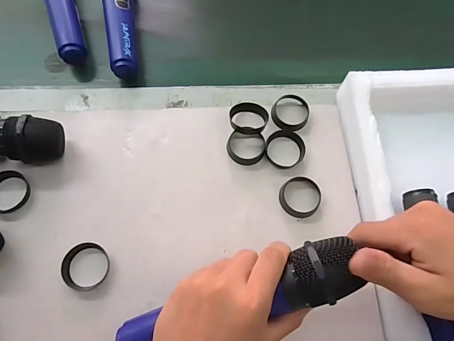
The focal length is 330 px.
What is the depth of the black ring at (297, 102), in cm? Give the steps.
Edges: (270, 113), (309, 113)
Real size ≈ 4.5 cm
Size in pixels = 309 − 270 = 39 px
Depth = focal length × real size / size in pixels = 330 × 4.5 / 39 = 38.1 cm
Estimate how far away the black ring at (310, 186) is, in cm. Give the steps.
Edges: (278, 196), (322, 196)
Real size ≈ 4.6 cm
Size in pixels = 322 − 278 = 44 px
Depth = focal length × real size / size in pixels = 330 × 4.6 / 44 = 34.5 cm
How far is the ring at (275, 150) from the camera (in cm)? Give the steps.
Edges: (264, 149), (305, 149)
Real size ≈ 4.7 cm
Size in pixels = 305 − 264 = 41 px
Depth = focal length × real size / size in pixels = 330 × 4.7 / 41 = 37.8 cm
